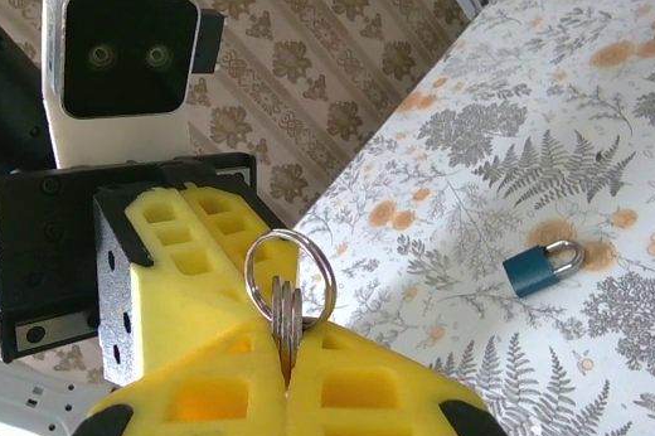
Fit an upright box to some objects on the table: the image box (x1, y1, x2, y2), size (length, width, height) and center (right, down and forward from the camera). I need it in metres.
- blue padlock: [504, 239, 586, 297]; [0.061, 0.030, 0.015]; [0.180, 0.039, 0.433] m

